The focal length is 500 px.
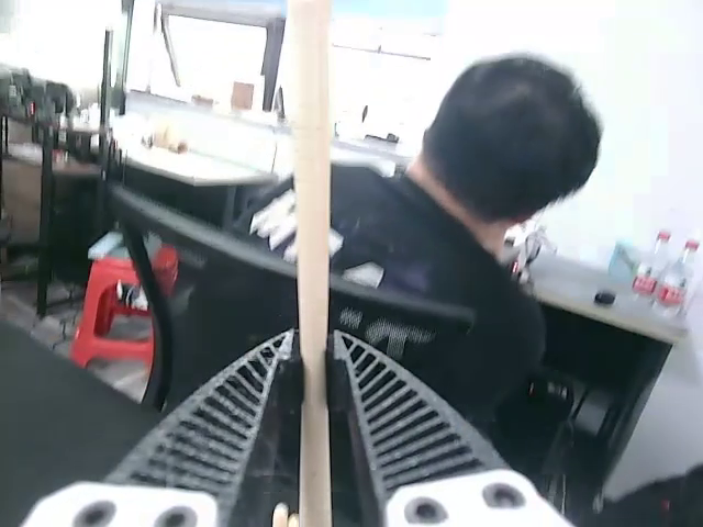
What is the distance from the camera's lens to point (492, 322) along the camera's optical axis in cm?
58.8

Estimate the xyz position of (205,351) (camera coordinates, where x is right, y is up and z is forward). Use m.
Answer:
(-0.167, -0.114, 0.601)

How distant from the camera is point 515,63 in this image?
584 millimetres

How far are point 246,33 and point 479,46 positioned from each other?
97.5 centimetres

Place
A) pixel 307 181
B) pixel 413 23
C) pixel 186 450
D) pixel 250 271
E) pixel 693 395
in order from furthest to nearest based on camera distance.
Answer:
pixel 413 23
pixel 693 395
pixel 250 271
pixel 307 181
pixel 186 450

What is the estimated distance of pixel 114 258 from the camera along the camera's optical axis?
1623 millimetres

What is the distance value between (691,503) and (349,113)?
1896 millimetres

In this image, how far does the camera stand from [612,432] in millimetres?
1506

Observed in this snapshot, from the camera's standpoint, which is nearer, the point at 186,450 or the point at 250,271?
the point at 186,450

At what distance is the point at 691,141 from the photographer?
57.71 inches

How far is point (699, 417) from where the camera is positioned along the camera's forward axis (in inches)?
52.99

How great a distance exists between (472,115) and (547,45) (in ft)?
4.28

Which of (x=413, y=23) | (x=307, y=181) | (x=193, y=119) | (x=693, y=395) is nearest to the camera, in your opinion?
(x=307, y=181)

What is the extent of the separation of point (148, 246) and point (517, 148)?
45.1cm

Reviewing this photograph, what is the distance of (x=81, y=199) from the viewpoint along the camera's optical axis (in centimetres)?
197.8

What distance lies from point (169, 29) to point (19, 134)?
2.673 ft

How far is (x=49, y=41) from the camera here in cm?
227.3

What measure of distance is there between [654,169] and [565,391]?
0.73 meters

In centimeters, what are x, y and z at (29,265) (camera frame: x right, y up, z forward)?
(-132.7, -3.4, 210.3)

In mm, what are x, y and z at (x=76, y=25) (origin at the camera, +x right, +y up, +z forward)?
(-1239, 1068, 2303)

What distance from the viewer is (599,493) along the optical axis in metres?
1.54

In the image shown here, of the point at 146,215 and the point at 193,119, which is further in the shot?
the point at 193,119

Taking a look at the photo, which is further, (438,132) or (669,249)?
(669,249)
